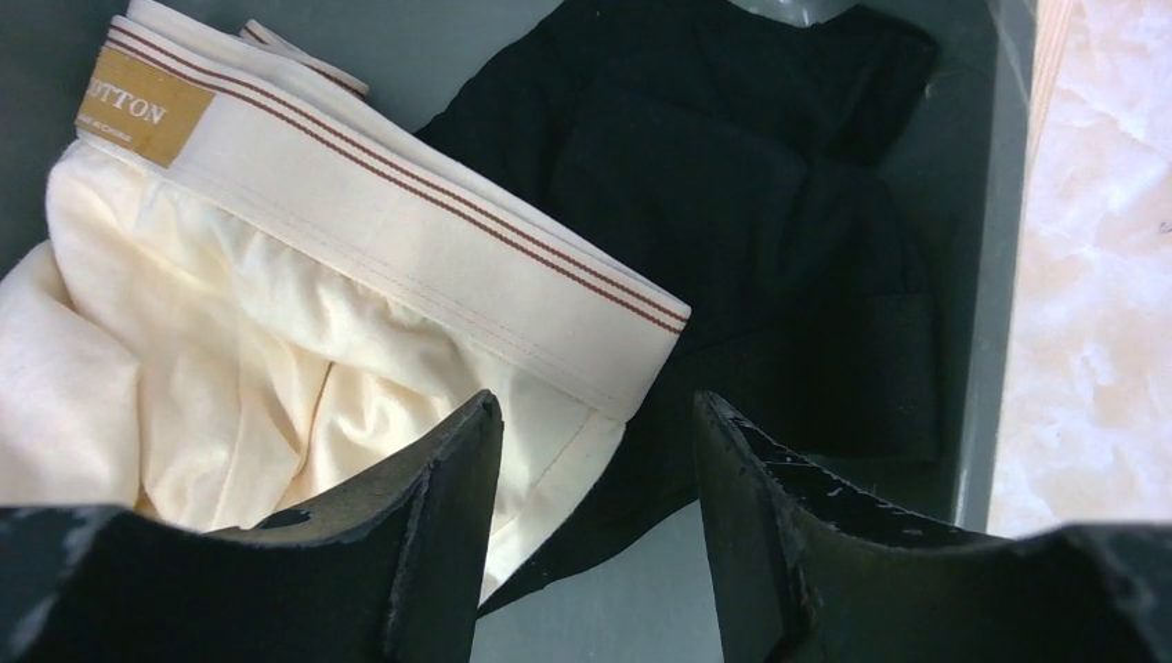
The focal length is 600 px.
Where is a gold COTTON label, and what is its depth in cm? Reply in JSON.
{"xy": [144, 107], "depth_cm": 15.7}
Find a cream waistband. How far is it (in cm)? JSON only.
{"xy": [307, 166], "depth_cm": 15.3}
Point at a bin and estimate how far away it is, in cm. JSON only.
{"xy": [628, 611], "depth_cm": 18.8}
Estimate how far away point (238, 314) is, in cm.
16.4
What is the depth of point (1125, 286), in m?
0.194
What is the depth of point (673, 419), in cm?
17.2
